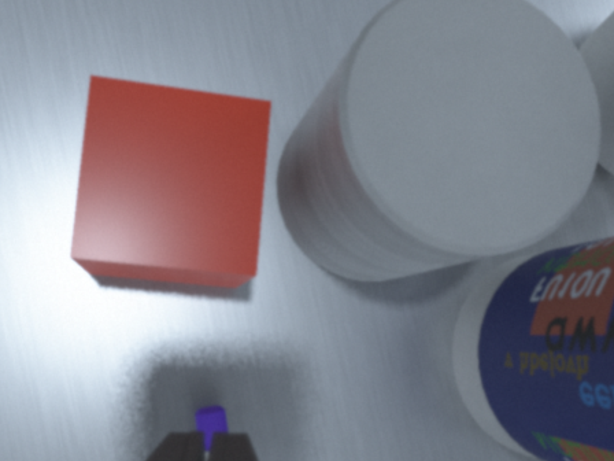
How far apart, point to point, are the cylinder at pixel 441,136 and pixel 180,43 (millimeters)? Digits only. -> 88
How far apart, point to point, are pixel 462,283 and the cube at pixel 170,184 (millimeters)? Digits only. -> 90
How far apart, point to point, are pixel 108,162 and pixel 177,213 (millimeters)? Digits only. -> 17
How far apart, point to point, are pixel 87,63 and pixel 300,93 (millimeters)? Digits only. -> 56
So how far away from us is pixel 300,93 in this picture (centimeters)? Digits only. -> 18.5
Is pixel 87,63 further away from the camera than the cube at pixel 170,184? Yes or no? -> Yes
